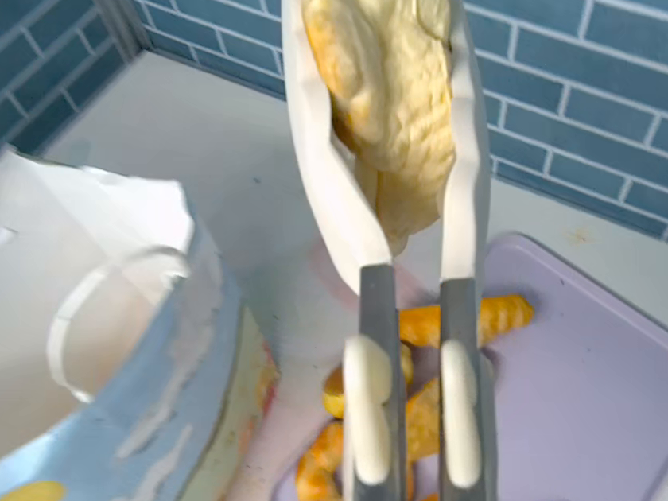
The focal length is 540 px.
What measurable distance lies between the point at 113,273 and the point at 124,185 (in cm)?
12.0

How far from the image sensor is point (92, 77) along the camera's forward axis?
0.867m

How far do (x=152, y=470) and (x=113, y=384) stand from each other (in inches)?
3.40

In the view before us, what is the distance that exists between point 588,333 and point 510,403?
11.5 centimetres

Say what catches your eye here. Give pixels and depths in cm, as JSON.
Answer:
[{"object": "pale croissant-like bread", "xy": [382, 33], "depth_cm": 13.8}]

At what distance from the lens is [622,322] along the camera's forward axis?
0.527 metres

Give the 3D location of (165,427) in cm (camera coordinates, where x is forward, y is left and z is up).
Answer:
(32.6, 9.8, -10.0)

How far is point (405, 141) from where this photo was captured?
0.455 ft

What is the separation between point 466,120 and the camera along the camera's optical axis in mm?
131

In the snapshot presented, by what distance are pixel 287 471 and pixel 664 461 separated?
353 mm

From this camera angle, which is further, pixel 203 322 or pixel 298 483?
pixel 298 483

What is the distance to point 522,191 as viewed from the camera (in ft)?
2.038

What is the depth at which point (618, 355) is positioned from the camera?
508 millimetres

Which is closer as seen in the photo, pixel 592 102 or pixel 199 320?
pixel 199 320

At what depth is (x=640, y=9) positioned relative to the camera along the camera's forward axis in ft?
1.483

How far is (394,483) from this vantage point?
0.076 metres

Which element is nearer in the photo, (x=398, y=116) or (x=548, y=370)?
(x=398, y=116)

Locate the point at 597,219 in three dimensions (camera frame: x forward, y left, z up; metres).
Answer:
(0.589, -0.303, 0.033)
